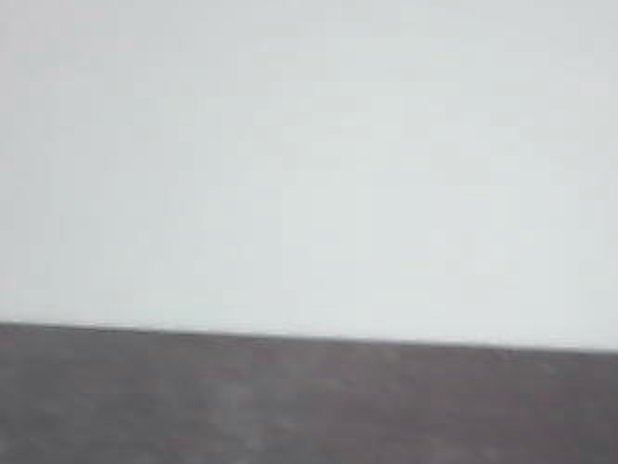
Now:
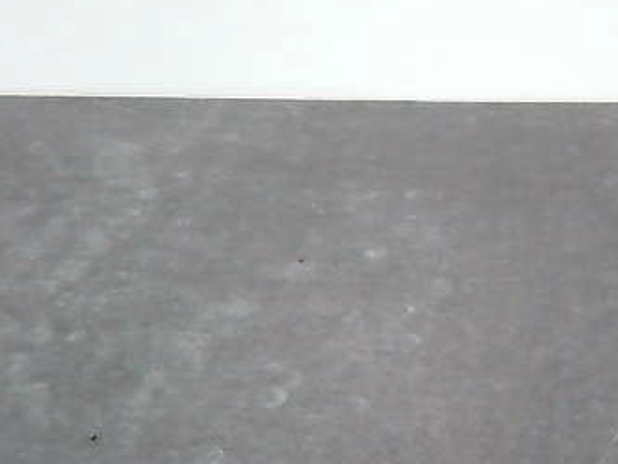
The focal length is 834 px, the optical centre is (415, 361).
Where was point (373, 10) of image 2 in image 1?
[465, 271]
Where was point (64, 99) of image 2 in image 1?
[188, 335]
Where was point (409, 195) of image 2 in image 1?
[490, 457]
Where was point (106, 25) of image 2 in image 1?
[231, 277]
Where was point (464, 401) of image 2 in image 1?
out of view
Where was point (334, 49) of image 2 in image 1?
[428, 301]
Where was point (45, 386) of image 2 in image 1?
out of view
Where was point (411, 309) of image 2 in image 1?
out of view
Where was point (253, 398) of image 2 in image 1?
out of view
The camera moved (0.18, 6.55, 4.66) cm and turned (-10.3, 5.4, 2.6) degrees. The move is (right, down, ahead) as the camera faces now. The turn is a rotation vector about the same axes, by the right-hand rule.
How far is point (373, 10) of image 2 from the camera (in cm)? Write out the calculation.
Match in image 1: (465, 271)
Lens distortion: small
Corrected for the turn = (465, 271) rotated by (10.3, -5.4, -2.6) degrees = (379, 114)
Parallax in y = 114 − 10 = 104 px
Pixels from centre = 114 − 361 = -247 px
Depth = (focal length × move down − pixels from centre × move ahead) ÷ parallax = (834 × 6.55 − (-247) × 4.66) ÷ 104 = (5462.7 − (-1151.02)) ÷ 104 = 6613.72 ÷ 104 = 63.6 cm
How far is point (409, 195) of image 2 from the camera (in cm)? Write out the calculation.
Match in image 1: (490, 457)
Lens distortion: small
Corrected for the turn = (490, 457) rotated by (10.3, -5.4, -2.6) degrees = (412, 305)
Parallax in y = 305 − 195 = 110 px
Pixels from centre = 305 − 361 = -56 px
Depth = (focal length × move down − pixels from centre × move ahead) ÷ parallax = (834 × 6.55 − (-56) × 4.66) ÷ 110 = (5462.7 − (-260.96)) ÷ 110 = 5723.66 ÷ 110 = 52.0 cm
